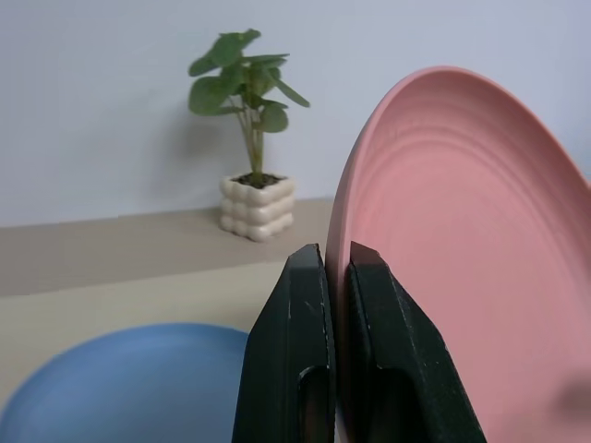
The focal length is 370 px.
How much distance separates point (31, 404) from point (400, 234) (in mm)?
245

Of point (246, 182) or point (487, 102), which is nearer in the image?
point (487, 102)

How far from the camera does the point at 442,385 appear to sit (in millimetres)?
58

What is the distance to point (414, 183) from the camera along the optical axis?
0.151 m

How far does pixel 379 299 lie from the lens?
69 mm

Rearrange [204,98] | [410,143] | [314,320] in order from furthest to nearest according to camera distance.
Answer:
1. [204,98]
2. [410,143]
3. [314,320]

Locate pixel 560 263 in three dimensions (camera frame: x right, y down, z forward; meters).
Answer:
(0.140, 0.022, 0.190)

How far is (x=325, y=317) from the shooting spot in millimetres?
67

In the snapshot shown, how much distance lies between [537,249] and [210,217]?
1.630ft

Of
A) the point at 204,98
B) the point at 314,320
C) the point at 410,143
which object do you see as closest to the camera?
the point at 314,320

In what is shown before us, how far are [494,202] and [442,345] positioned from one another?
0.456ft

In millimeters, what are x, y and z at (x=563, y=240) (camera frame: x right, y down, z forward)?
(144, 10, 193)

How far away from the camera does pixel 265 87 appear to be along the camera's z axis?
504 millimetres

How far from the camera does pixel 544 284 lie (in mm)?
182

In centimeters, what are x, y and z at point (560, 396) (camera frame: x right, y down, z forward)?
(11.5, 7.6, 15.6)

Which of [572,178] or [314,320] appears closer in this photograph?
[314,320]

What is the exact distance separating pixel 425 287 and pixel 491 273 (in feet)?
0.166

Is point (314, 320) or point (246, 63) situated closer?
point (314, 320)

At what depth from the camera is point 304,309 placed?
68 millimetres

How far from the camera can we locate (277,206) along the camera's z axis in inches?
21.49

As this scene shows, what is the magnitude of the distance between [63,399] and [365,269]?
0.837ft

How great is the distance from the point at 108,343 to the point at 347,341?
271 mm

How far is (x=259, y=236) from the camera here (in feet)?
1.747
